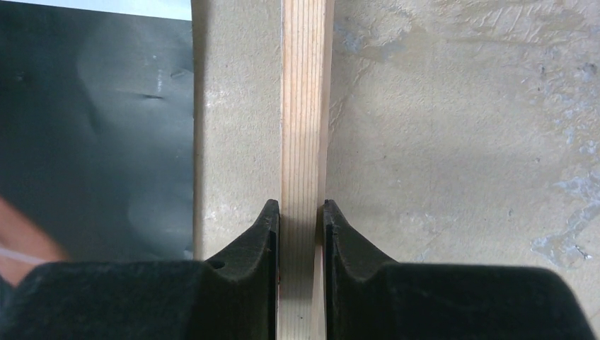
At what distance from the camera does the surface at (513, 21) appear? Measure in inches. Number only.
5.7
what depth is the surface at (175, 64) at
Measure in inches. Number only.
6.0
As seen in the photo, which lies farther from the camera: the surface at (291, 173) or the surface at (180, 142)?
surface at (180, 142)
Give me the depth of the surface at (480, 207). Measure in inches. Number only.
6.7
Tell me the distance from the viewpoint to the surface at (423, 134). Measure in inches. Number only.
6.3
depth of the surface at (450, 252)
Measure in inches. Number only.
7.1
